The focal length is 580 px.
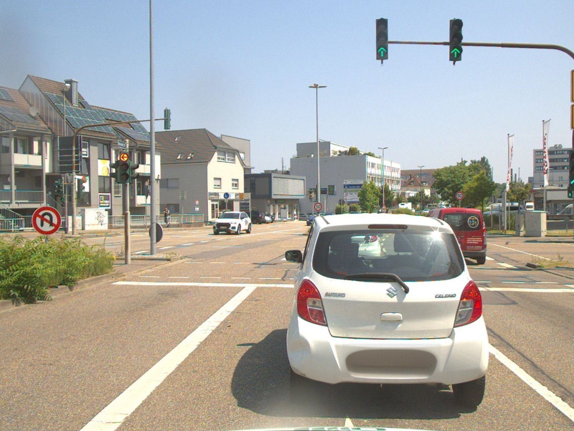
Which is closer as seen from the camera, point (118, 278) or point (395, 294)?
point (395, 294)

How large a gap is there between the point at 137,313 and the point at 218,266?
25.6 feet

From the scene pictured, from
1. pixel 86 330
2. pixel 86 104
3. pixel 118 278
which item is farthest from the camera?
pixel 86 104

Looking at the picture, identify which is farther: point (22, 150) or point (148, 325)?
point (22, 150)

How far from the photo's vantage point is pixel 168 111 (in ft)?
114

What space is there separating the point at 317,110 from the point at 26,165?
24.4 meters

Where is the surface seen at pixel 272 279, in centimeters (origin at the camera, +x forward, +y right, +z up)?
(1372, -33, -145)

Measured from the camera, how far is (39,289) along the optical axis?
9.91 metres

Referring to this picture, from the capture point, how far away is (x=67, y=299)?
10.5 meters

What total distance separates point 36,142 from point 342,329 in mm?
51473

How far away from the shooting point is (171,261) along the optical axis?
60.2 feet

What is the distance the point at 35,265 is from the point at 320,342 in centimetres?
771

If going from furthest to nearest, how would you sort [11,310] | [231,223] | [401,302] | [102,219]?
1. [102,219]
2. [231,223]
3. [11,310]
4. [401,302]

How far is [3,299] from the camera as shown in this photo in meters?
9.55

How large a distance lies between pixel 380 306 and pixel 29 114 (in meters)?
53.2

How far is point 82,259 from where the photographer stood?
12729mm

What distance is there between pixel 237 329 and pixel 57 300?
13.7ft

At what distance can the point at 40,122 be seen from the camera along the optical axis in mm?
52014

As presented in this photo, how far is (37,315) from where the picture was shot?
28.9 feet

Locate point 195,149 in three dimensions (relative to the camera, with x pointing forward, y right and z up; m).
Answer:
(78.24, -12.23, 8.43)

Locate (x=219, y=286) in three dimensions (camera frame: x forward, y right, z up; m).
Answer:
(12.56, -1.46, -1.44)

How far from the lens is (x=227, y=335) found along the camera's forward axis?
7.49 meters

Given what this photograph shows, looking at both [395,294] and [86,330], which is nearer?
[395,294]
